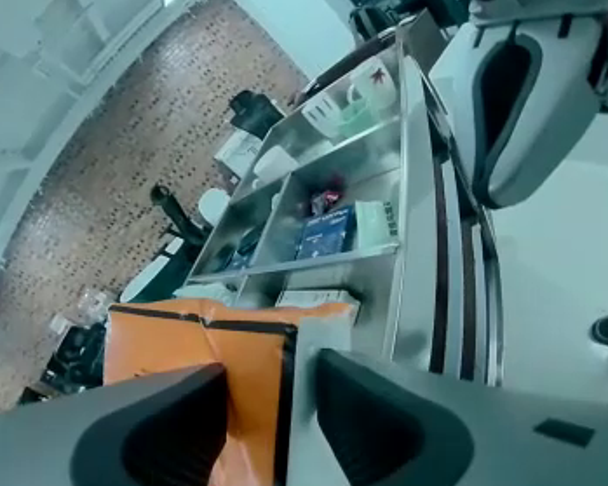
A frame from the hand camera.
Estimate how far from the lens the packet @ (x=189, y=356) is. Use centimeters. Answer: Approximately 10.0 centimeters.
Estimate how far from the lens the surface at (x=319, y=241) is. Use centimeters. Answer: Approximately 41.4 centimeters.
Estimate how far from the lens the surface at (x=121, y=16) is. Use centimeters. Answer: Approximately 190.4 centimeters.
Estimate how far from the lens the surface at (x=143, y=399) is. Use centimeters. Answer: Approximately 5.7 centimeters.
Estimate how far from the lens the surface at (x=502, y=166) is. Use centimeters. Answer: Approximately 10.8 centimeters.
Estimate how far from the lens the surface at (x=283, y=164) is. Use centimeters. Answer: Approximately 55.4 centimeters.
